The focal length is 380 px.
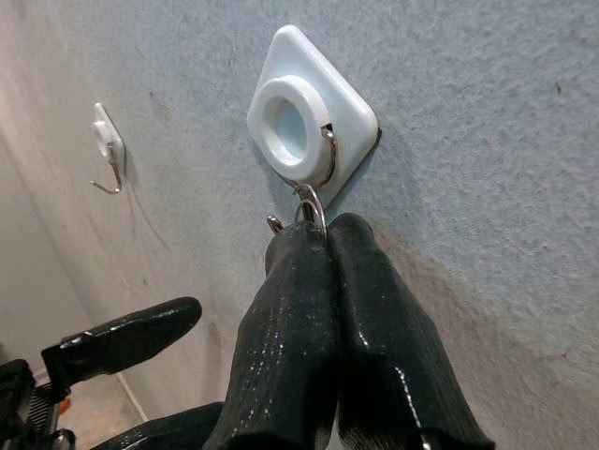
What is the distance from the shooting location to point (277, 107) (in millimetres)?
115

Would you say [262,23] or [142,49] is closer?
[262,23]

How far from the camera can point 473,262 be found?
91 millimetres

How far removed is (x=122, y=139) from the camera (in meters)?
0.275

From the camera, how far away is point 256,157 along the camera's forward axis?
14.6 centimetres

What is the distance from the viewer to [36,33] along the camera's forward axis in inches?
13.77

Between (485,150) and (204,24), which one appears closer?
(485,150)

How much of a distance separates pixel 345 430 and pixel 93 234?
0.590 m

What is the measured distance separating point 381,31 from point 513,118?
1.39 inches

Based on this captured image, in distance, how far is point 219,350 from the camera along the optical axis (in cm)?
29.1

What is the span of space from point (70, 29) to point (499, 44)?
295 millimetres

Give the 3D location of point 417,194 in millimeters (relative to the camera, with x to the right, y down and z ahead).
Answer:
(30, -6, 96)

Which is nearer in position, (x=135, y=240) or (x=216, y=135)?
(x=216, y=135)

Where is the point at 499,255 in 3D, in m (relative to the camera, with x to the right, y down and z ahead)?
(0.046, 0.008, 0.086)

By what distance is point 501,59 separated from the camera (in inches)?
2.75

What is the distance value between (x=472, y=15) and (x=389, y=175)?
41 millimetres

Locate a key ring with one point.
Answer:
(312, 203)

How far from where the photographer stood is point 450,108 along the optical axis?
0.265ft
